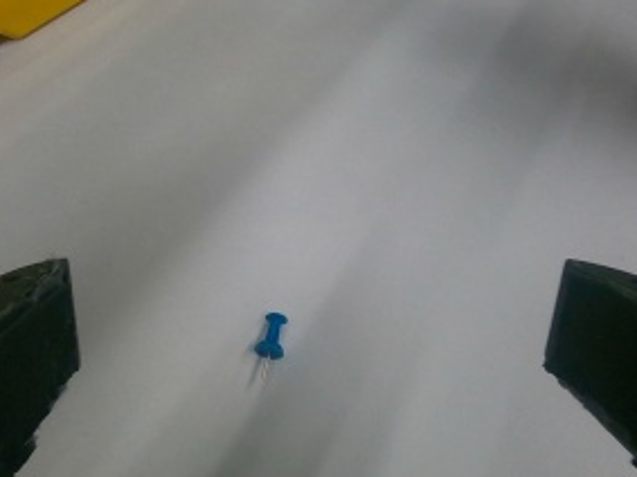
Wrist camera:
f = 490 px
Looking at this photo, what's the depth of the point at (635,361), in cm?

8 cm

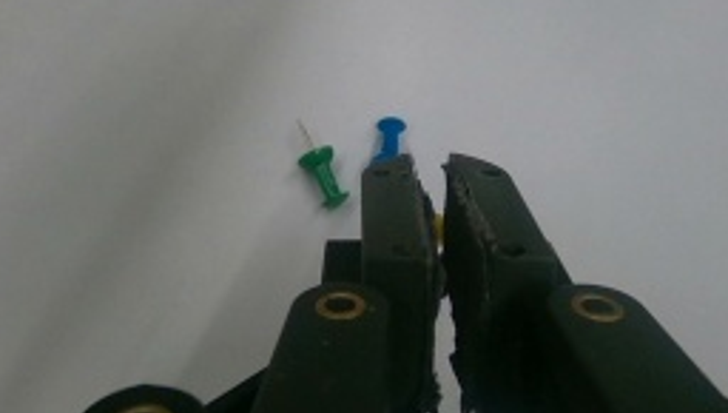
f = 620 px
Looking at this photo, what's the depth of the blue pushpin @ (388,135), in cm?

15 cm

